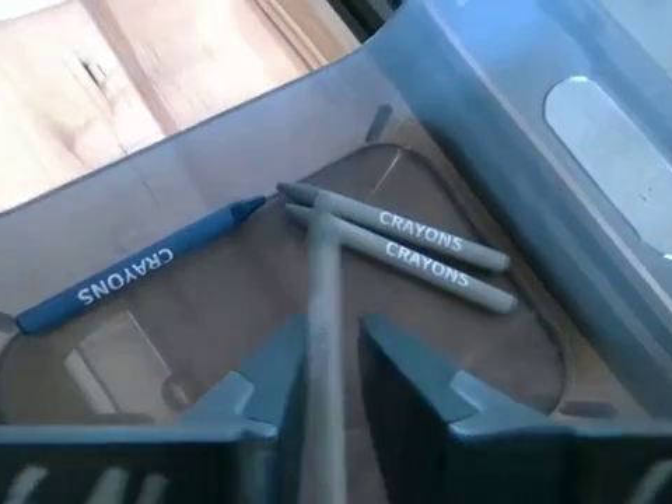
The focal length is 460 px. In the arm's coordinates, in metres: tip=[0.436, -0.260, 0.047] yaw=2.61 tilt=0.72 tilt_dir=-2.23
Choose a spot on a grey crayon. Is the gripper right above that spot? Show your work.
Grey crayon: at (325, 308)
Where the gripper would land: (311, 352)
Gap right in the picture: about 0.005 m
Gap up in the picture: about 0.016 m
Picture right, in the arm's axes = (cos(yaw), sin(yaw)) = (cos(2.61), sin(2.61)) = (-0.862, 0.507)
Picture up, in the arm's axes = (-sin(yaw), cos(yaw)) = (-0.507, -0.862)
Move = gap right * picture right + gap up * picture up = 0.005 * (-0.862, 0.507) + 0.016 * (-0.507, -0.862) = (-0.012, -0.011) m
Goal = tip + move = (0.436, -0.260) + (-0.012, -0.011) = (0.424, -0.271) m
Distance to move = sqrt((-0.012)^2 + (-0.011)^2) = 0.016 m
Lined up (within 0.02 m)? 0.016 < 0.02, so yes
